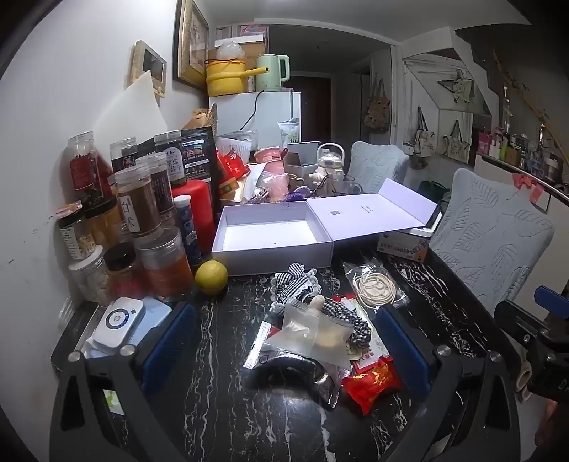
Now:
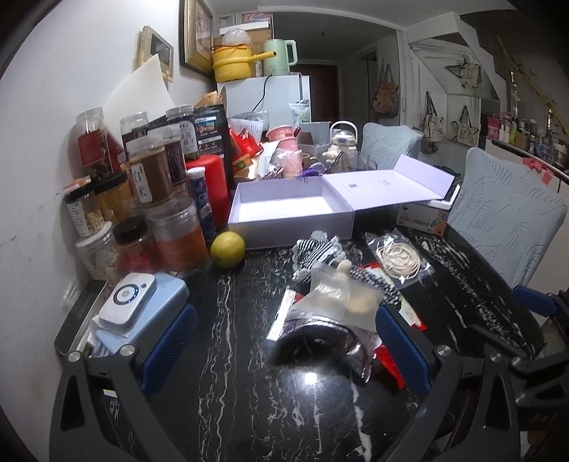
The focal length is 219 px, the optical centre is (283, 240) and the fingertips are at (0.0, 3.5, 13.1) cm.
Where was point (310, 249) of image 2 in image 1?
[287, 282]
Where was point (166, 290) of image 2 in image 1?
[154, 315]
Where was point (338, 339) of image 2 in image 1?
[307, 369]
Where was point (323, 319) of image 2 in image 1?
[293, 352]
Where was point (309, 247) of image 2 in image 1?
[286, 281]
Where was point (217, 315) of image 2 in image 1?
[201, 340]
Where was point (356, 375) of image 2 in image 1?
[324, 400]
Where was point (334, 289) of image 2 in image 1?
[304, 327]
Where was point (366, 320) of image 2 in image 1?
[334, 353]
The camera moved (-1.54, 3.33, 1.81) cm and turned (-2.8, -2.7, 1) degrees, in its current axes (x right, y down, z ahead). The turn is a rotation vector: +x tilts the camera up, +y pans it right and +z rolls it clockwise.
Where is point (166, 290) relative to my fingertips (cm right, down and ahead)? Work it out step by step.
Same point in image 1: (154, 315)
Lens distortion: too large to triangulate
Depth ≈ 27.0 cm
Right of the camera ≈ -16.4 cm
Down from the camera ≈ 7.0 cm
Offset = (right, down, depth) − fingertips = (-16.4, 7.0, 27.0) − (0.0, 3.5, 13.1) = (-16.4, 3.5, 13.9) cm
Between the fingers? no
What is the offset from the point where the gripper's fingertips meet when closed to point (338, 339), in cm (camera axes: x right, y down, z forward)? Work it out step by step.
Same point in image 1: (307, 369)
Lens distortion: too large to triangulate
Depth ≈ 19.5 cm
Right of the camera ≈ 5.4 cm
Down from the camera ≈ 9.8 cm
Offset = (right, down, depth) − fingertips = (5.4, 9.8, 19.5) − (0.0, 3.5, 13.1) = (5.4, 6.3, 6.4) cm
Between the fingers? no
